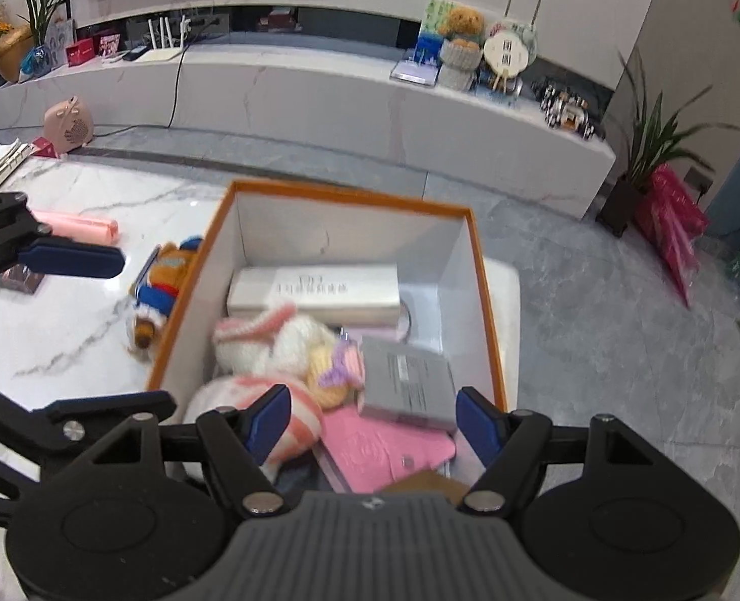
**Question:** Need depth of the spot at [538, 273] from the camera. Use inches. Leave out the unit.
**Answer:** 41.3

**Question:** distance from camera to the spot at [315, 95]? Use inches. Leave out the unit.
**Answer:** 44.8

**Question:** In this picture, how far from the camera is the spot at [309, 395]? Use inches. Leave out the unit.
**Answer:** 8.8

